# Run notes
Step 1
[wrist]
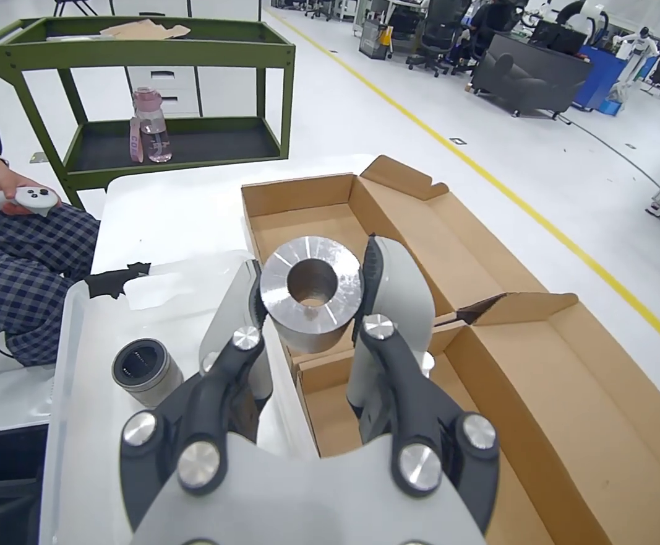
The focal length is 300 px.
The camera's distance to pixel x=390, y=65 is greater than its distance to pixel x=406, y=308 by 12 ft.
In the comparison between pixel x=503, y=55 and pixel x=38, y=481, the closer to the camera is pixel x=38, y=481.
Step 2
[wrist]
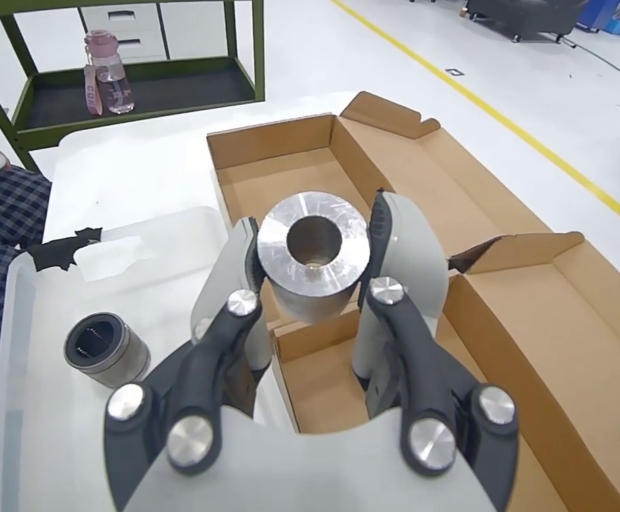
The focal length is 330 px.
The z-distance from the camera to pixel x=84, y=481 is 1 ft.
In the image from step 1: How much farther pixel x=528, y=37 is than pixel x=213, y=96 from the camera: 4 ft.
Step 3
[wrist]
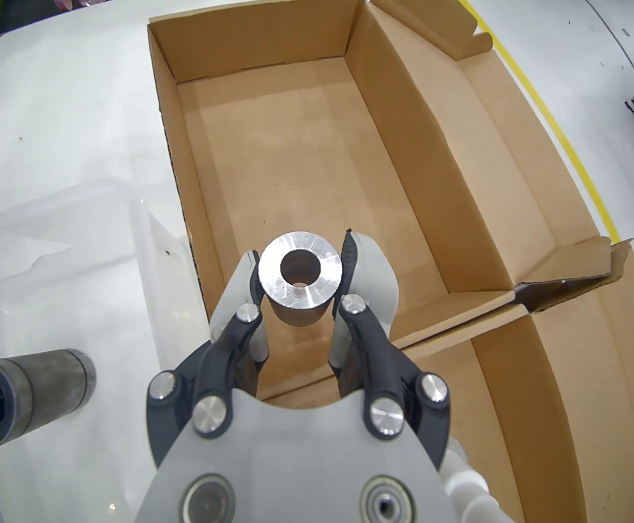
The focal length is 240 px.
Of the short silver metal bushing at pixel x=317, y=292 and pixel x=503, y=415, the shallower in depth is the short silver metal bushing at pixel x=317, y=292.
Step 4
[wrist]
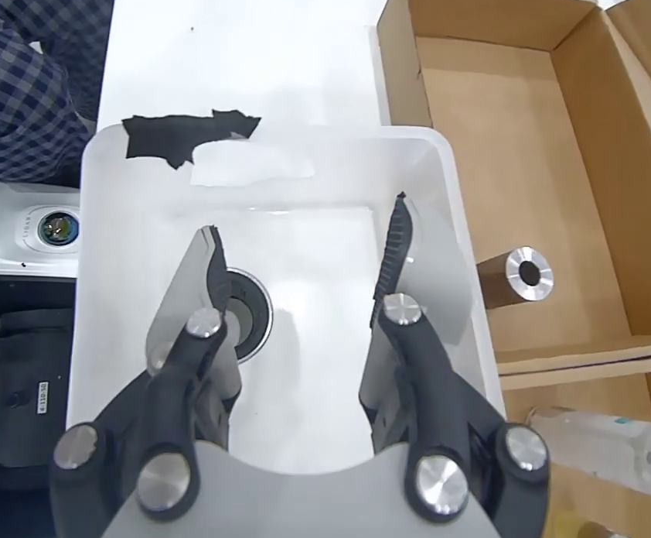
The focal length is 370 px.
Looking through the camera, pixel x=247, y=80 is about 1 ft away.
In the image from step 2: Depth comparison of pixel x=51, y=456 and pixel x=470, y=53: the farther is pixel x=470, y=53.
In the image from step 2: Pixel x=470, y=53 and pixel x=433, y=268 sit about 11 ft from each other.
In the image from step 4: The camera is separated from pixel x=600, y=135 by 1 ft.
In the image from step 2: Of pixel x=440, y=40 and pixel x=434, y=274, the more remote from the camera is pixel x=440, y=40.
